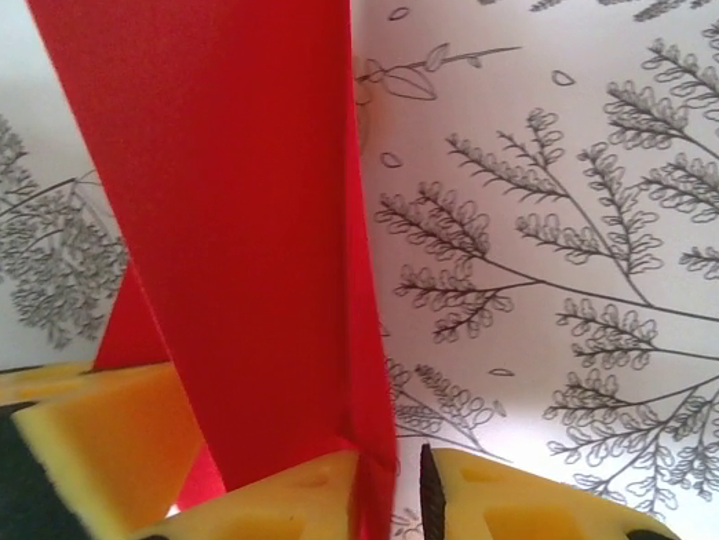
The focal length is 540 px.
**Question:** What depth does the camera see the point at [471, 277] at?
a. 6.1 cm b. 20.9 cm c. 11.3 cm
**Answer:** c.

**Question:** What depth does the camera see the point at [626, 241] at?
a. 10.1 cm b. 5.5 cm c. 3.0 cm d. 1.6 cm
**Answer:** a.

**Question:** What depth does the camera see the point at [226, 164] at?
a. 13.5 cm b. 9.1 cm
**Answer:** b.

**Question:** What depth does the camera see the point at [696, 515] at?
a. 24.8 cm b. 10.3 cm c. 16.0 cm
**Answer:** b.

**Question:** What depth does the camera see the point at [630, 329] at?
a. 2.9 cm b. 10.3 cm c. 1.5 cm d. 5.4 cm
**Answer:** b.

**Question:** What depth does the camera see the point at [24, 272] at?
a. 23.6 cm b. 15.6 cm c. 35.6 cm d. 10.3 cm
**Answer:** b.

